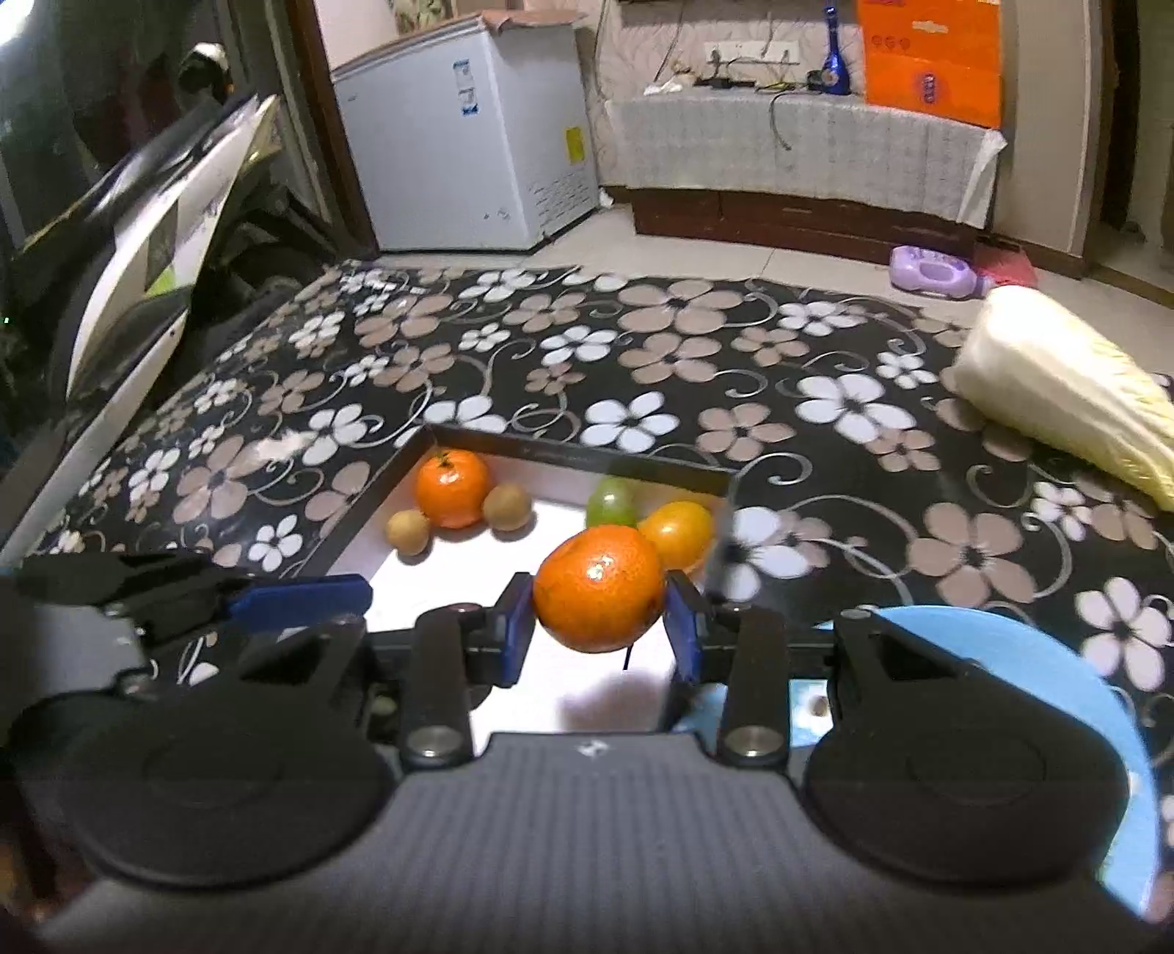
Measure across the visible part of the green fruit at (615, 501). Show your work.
Actual size ≈ 2.2 cm
Edges: (587, 502), (635, 501)
Size in the image = √((635 - 587)² + (502 - 501)²) = 48 px
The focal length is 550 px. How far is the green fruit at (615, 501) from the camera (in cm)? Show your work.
Depth = focal length · actual size / size in the image = 550 · 2.2 / 48 = 25.2 cm
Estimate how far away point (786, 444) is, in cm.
30.5
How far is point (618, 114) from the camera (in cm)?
153.0
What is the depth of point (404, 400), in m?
0.403
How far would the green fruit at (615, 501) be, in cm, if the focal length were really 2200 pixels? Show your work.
Depth = focal length · actual size / size in the image = 2200 · 2.2 / 48 = 100.8 cm
